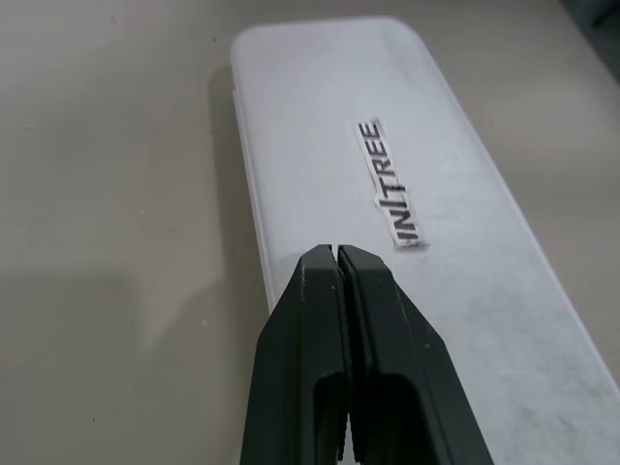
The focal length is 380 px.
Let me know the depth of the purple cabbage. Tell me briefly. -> I don't see the purple cabbage anywhere in the frame.
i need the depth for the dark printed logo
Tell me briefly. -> The dark printed logo lies at roughly 12.1 cm from the camera.
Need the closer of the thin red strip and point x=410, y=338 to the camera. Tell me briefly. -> I can't spot any thin red strip.
